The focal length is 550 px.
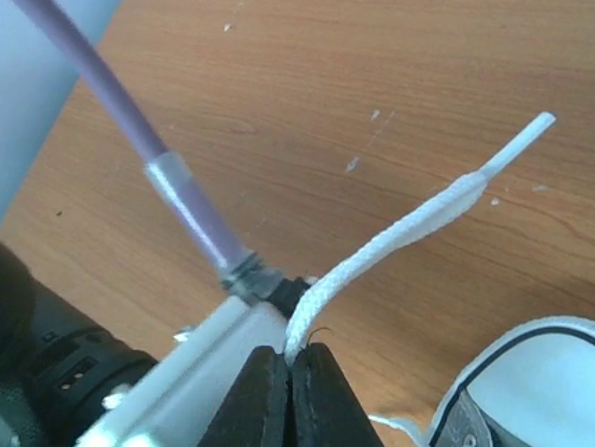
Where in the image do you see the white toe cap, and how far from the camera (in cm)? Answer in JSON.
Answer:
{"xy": [567, 382], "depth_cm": 22.7}

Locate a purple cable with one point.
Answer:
(119, 103)

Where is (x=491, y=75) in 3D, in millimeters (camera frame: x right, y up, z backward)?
(120, 91, -331)

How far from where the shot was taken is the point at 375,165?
360 mm

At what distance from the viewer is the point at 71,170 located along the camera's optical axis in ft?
1.878

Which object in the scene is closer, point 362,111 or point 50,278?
point 362,111

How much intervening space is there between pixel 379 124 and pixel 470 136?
6.5cm

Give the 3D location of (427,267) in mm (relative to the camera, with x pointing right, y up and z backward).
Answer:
(75, -25, -319)

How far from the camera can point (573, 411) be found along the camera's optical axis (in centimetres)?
22.3

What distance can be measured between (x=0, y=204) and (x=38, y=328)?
1.822 ft

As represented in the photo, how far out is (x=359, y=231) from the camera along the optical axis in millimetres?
351

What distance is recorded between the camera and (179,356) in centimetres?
10.8

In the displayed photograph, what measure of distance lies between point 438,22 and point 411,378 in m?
0.232

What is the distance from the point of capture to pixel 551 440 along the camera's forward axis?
0.726ft

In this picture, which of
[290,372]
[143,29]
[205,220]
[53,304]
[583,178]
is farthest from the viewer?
[143,29]

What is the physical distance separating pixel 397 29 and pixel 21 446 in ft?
1.110

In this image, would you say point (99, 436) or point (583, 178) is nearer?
point (99, 436)

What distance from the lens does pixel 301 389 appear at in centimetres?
7.9

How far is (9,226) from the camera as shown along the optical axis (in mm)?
613
